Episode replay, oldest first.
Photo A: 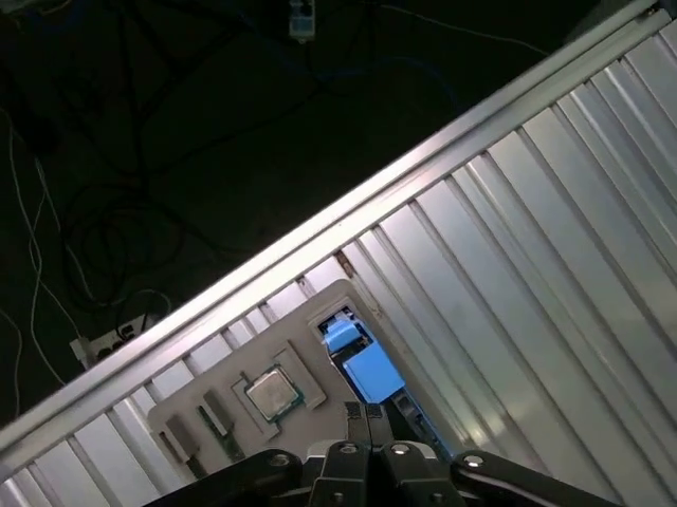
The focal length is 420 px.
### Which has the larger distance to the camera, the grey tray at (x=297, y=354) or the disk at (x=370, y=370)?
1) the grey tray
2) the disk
1

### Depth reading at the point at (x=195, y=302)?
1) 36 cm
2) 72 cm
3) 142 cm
1

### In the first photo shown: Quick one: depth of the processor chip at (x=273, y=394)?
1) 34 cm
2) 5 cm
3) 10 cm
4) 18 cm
1

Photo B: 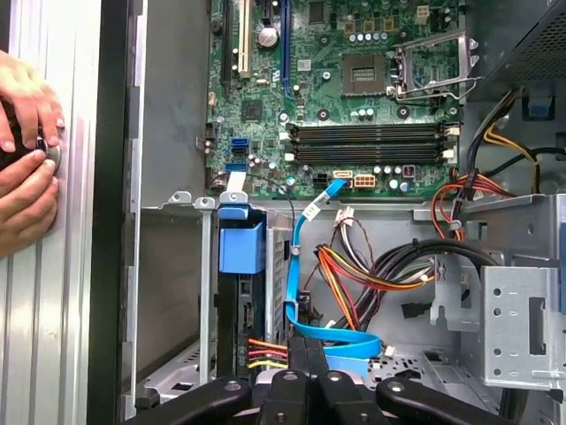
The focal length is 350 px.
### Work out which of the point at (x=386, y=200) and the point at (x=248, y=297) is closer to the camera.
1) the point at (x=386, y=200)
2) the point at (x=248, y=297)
2

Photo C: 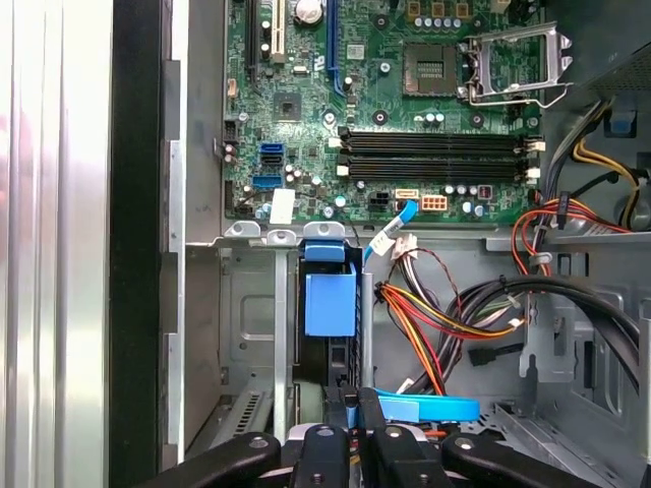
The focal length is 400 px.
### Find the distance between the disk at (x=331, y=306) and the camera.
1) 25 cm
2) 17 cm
2

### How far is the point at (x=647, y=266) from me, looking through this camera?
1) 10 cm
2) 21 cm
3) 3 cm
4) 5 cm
2

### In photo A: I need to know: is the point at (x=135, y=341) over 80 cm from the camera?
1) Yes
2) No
2

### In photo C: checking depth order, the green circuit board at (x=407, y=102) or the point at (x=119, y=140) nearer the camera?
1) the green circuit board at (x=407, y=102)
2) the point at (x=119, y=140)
2

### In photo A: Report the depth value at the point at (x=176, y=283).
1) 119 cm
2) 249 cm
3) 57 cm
1

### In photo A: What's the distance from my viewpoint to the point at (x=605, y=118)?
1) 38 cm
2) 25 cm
1

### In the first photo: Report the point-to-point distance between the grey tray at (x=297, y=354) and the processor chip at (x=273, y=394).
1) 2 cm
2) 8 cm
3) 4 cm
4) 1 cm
3

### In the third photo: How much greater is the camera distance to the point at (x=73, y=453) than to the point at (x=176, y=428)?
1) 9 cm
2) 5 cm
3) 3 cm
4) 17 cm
4

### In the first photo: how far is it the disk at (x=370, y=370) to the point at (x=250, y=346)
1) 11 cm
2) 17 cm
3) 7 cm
2

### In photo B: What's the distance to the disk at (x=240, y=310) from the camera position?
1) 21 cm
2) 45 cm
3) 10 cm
1

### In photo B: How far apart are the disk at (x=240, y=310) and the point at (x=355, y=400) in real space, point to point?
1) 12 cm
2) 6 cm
1

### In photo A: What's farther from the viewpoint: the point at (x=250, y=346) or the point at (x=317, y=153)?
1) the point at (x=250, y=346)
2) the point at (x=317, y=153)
2

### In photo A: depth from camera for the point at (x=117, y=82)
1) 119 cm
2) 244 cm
1

